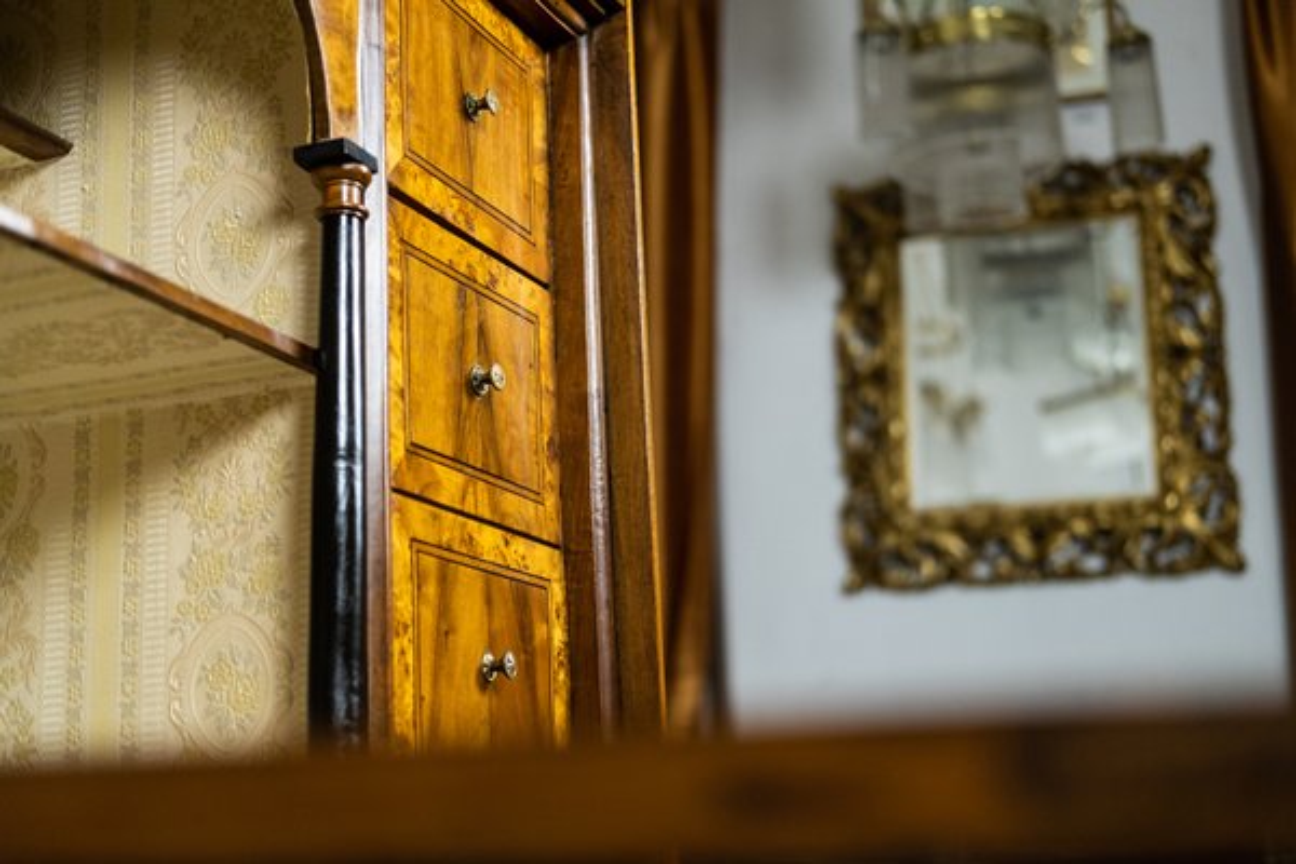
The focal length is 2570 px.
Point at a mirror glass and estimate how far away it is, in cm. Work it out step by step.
Pixel: (1027, 366)
Edges: (1020, 504), (1031, 230)
Size in the image = √((1031 - 1020)² + (504 - 230)²) = 274 px
True size ≈ 34.3 cm
Distance from the camera = focal length · true size / size in the image = 2570 · 34.3 / 274 = 321.7 cm
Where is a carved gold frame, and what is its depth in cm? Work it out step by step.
Pixel: (1063, 525)
Edges: (847, 577), (1215, 271)
Size in the image = √((1215 - 847)² + (577 - 271)²) = 479 px
True size ≈ 59.5 cm
Distance from the camera = focal length · true size / size in the image = 2570 · 59.5 / 479 = 319.2 cm
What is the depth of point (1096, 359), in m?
3.190
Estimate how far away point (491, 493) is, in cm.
197.1
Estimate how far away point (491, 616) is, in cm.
194.9
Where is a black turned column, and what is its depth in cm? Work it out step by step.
Pixel: (338, 450)
Edges: (338, 748), (342, 139)
Size in the image = √((342 - 338)² + (748 - 139)²) = 609 px
True size ≈ 43.0 cm
Distance from the camera = focal length · true size / size in the image = 2570 · 43.0 / 609 = 181.5 cm
